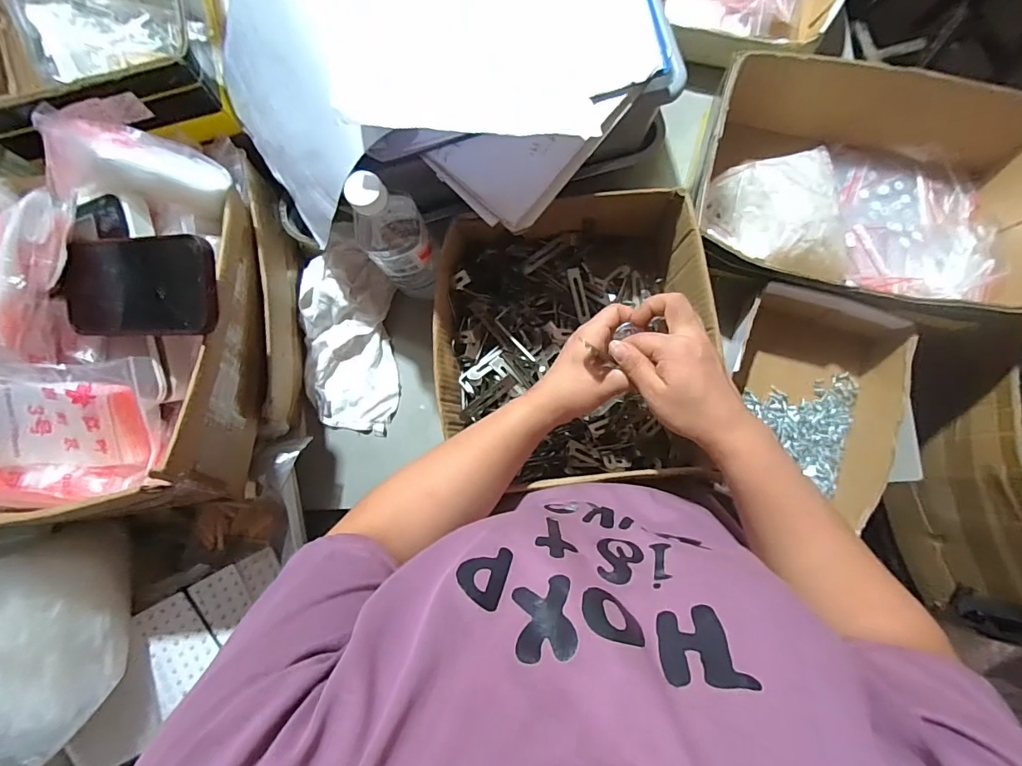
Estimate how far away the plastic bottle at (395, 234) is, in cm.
46.8
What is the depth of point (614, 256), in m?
0.463
